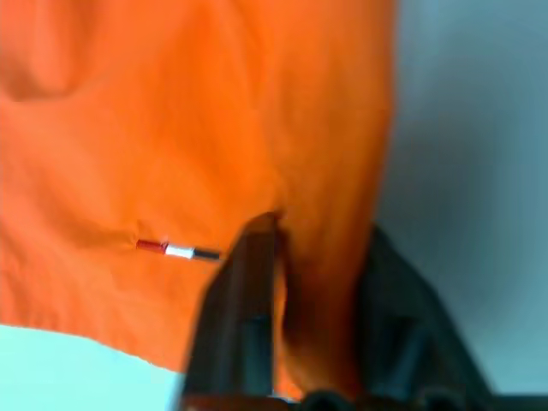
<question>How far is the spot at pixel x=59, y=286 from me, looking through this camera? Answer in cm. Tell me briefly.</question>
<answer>The distance from the camera to the spot at pixel x=59, y=286 is 14.7 cm.</answer>
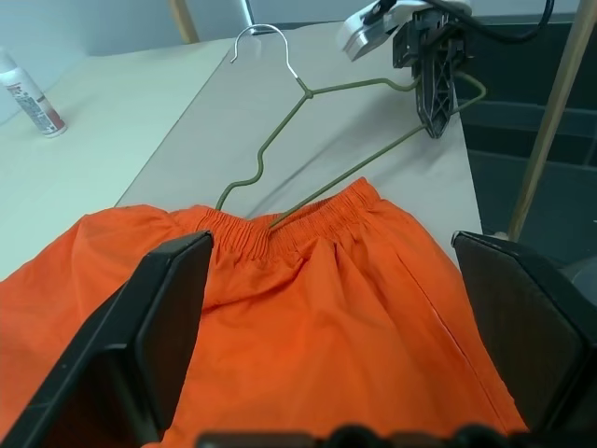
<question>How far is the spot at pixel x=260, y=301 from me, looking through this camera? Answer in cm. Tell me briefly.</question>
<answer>The distance from the camera to the spot at pixel x=260, y=301 is 27.3 cm.</answer>
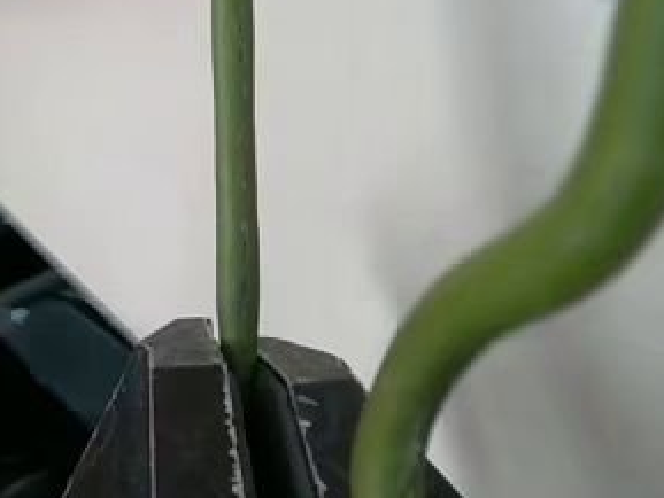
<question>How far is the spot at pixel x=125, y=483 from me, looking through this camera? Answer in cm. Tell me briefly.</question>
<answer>The distance from the camera to the spot at pixel x=125, y=483 is 6.3 cm.</answer>
